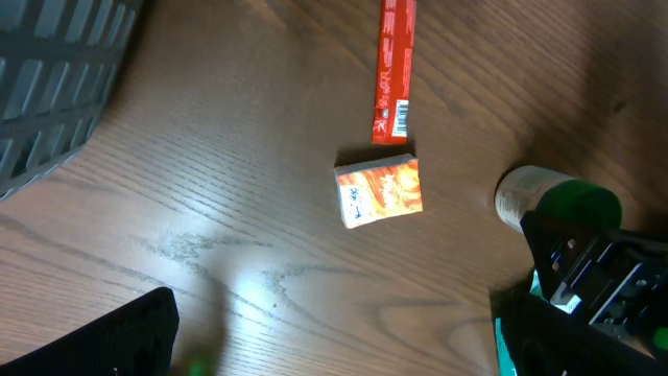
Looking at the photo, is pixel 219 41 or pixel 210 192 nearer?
pixel 219 41

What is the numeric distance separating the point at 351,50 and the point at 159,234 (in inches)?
9.29

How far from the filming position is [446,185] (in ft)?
1.12

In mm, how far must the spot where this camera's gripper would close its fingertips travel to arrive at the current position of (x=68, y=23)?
180

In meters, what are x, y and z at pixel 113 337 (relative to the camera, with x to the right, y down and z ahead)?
(-0.048, 0.032, 0.072)

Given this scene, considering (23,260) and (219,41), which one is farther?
(23,260)

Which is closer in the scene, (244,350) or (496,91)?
(496,91)

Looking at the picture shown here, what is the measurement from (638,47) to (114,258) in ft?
1.78

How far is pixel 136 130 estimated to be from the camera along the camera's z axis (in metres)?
0.28

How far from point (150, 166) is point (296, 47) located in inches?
6.29

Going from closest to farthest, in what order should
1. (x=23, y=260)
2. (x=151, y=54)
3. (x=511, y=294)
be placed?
1. (x=151, y=54)
2. (x=23, y=260)
3. (x=511, y=294)

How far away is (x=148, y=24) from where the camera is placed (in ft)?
0.85

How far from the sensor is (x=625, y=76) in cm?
34.2

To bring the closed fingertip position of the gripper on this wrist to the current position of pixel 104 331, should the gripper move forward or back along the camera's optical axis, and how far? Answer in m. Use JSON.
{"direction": "back", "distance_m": 0.025}

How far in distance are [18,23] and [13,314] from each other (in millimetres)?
303

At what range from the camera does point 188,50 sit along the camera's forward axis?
26.8 cm

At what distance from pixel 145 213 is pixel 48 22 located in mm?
186

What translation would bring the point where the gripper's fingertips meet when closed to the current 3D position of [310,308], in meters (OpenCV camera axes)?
(-0.026, 0.092, 0.259)

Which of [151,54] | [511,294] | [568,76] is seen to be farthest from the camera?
[511,294]

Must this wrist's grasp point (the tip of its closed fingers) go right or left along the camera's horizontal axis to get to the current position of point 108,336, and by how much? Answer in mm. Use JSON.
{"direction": "left", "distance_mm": 47}

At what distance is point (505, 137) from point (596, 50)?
120 millimetres

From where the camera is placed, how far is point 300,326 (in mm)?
358

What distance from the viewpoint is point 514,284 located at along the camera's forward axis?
1.285ft

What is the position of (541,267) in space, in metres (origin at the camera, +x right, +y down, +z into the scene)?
(0.155, 0.060, 0.256)

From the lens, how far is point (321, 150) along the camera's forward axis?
1.015 feet

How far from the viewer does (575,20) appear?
31.7cm

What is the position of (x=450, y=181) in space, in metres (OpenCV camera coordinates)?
(0.114, -0.007, 0.340)
